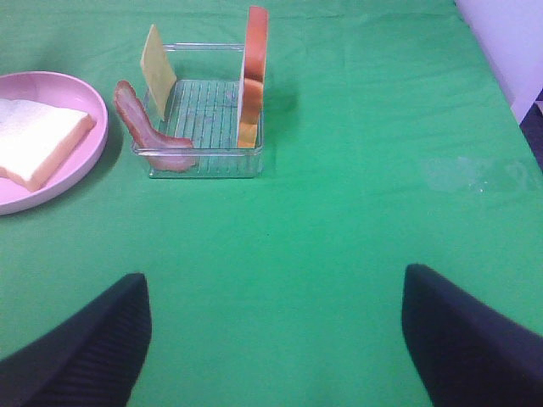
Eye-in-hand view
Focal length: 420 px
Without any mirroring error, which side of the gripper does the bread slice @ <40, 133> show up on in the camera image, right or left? Left
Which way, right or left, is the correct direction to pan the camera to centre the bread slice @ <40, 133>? Left
